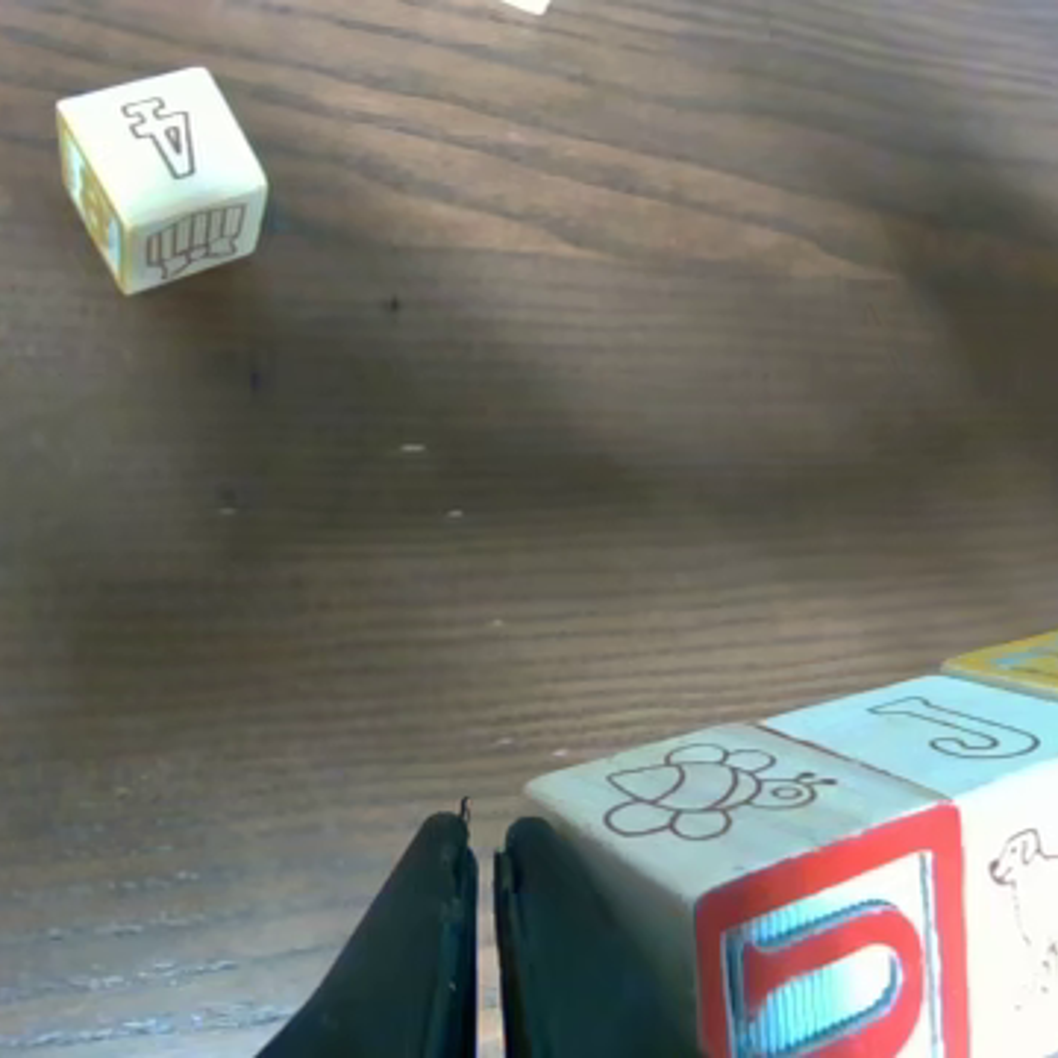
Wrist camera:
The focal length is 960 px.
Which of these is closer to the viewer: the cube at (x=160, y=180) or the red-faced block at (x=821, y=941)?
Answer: red-faced block
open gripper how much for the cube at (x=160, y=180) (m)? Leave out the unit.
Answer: 0.039
